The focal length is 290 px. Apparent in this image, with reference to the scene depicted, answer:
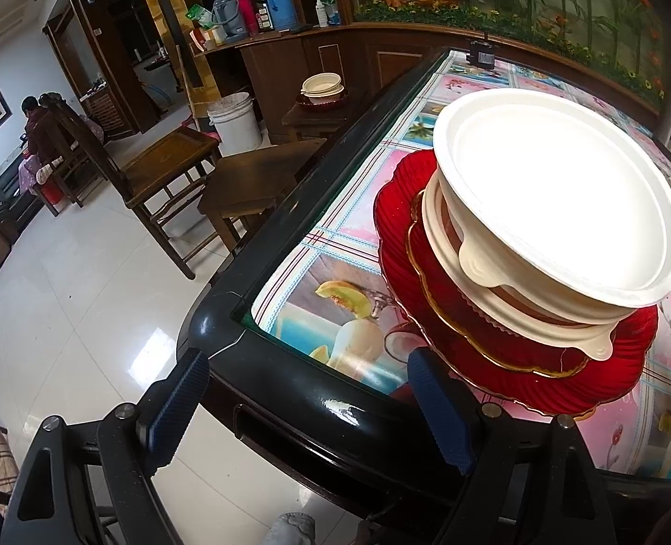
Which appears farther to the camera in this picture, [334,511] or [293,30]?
[293,30]

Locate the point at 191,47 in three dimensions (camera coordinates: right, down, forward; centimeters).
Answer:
(-89.7, -148.2, 129.2)

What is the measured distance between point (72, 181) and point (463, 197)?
333.6cm

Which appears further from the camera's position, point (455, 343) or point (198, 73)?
point (198, 73)

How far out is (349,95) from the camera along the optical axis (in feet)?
3.186

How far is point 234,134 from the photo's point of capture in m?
1.624

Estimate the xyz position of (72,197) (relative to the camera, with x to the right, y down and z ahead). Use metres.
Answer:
(-2.475, -0.729, 1.847)

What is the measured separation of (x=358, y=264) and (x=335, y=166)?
0.377 ft

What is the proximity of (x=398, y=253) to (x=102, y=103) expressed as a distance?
4.269 metres

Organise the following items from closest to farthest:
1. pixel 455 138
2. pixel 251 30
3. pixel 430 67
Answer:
pixel 455 138, pixel 430 67, pixel 251 30

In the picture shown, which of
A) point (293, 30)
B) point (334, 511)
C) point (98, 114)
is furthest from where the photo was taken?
point (98, 114)

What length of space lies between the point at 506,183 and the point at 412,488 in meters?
0.153

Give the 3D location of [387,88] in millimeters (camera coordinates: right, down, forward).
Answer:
(85, -277, 374)

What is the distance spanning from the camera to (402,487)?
0.366 feet

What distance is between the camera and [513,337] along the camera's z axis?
119 millimetres

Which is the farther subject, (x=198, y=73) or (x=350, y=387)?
(x=198, y=73)

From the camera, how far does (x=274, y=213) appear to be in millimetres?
231

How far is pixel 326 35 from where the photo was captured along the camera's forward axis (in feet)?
3.547

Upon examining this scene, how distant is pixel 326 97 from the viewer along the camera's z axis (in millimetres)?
893

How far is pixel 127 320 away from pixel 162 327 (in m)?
0.239

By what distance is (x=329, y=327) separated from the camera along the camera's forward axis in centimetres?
16.9

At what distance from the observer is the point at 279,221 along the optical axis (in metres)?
0.225

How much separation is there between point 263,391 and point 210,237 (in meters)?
1.192
